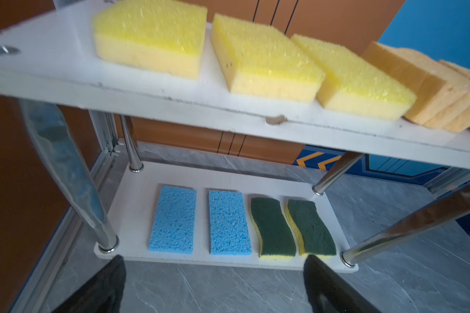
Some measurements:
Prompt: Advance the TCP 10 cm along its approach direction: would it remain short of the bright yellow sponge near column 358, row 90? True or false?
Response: false

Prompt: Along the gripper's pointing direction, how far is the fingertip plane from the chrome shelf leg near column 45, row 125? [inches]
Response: about 2.9 in

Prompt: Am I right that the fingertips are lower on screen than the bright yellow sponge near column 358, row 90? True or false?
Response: true

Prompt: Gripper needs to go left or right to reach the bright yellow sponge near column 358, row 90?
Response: right

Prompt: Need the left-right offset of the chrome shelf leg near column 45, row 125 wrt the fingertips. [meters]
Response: left: 0.124 m

